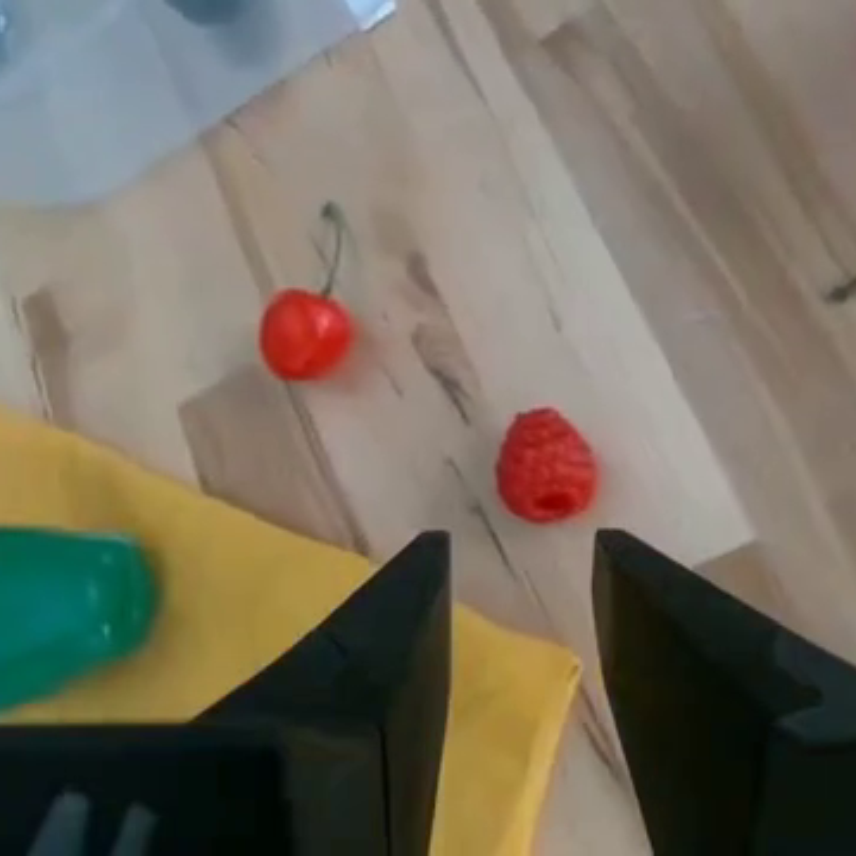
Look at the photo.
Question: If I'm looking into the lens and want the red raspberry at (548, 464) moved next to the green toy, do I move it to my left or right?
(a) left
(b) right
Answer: b

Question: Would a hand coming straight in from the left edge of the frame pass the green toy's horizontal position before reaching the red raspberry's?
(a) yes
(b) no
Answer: a

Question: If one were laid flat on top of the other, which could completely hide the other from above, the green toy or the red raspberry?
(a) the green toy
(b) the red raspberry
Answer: a

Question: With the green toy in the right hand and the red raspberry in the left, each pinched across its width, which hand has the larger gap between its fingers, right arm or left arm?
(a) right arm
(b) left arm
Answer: a

